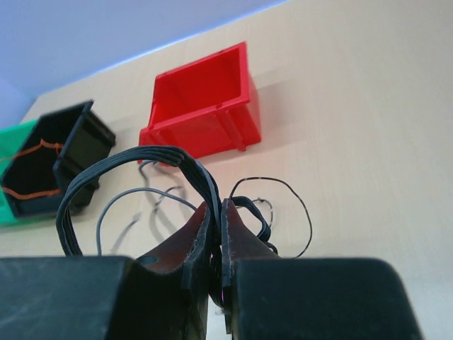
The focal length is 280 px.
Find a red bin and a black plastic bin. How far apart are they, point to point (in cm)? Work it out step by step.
Red bin: pixel (202, 99), depth ≈ 42.7 cm
Black plastic bin: pixel (43, 170), depth ≈ 46.7 cm
Difference across the image ≈ 29.2 cm
Depth difference = 46.7 - 42.7 = 4.0 cm
Distance = sqrt(difference across the image^2 + depth difference^2) = sqrt(29.2^2 + 4.0^2) = 29.5 cm
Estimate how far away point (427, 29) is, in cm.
35.7
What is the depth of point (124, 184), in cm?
41.7
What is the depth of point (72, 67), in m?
0.71
